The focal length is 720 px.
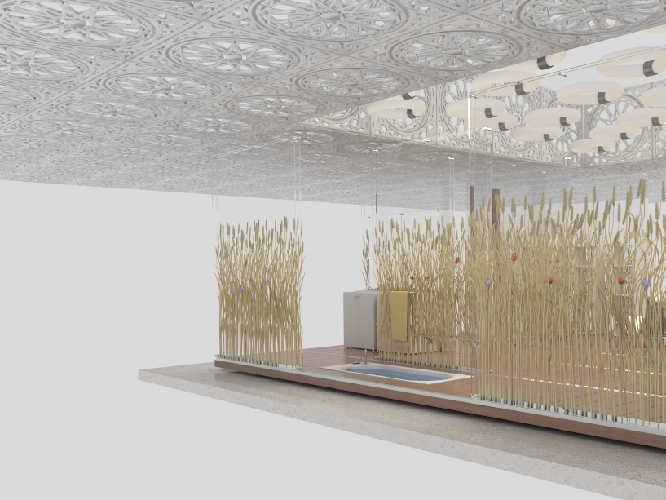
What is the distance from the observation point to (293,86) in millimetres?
6639

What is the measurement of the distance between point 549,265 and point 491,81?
2.59 m

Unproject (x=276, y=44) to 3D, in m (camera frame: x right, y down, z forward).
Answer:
(-0.41, -1.52, 5.43)

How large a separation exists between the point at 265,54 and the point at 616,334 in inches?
132

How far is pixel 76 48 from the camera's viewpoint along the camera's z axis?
5540 millimetres

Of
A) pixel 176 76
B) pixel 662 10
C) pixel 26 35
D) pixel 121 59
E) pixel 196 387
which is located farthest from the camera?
pixel 196 387

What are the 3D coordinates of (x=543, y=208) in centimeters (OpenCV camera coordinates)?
(163, -32, 554)

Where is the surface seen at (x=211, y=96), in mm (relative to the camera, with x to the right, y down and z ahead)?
(-1161, -1467, 7041)

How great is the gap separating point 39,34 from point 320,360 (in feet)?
16.5

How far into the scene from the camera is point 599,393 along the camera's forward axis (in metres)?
5.14

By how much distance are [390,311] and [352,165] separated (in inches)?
146

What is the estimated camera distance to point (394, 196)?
8617 mm

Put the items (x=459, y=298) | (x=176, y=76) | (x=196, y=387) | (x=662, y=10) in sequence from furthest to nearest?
1. (x=196, y=387)
2. (x=459, y=298)
3. (x=176, y=76)
4. (x=662, y=10)

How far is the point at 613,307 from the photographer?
5072 mm

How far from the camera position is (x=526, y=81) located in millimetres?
5683

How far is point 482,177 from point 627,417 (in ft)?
7.28

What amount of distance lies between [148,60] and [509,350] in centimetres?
369

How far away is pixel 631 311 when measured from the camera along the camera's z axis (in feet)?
16.3

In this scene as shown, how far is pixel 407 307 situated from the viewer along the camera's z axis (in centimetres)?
835

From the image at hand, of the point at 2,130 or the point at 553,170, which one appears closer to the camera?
the point at 553,170

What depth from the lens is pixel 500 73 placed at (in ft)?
23.8

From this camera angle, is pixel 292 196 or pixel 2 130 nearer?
pixel 292 196
